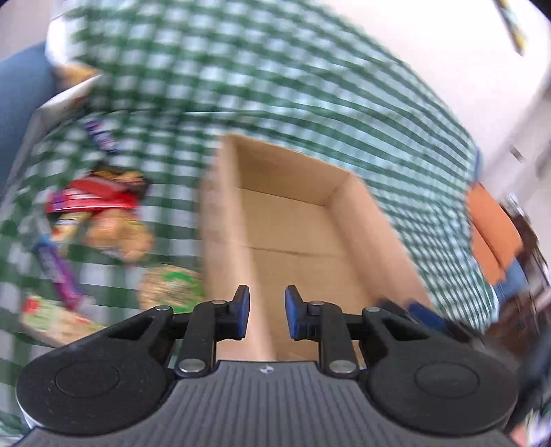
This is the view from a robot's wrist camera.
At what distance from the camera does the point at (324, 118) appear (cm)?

63.1 centimeters

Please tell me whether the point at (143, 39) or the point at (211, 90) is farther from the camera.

the point at (211, 90)

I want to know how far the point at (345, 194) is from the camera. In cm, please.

50.3 centimeters

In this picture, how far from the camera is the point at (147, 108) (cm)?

47.3 centimeters

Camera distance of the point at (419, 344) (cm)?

6.3 centimeters

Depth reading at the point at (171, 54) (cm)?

40.2 centimeters

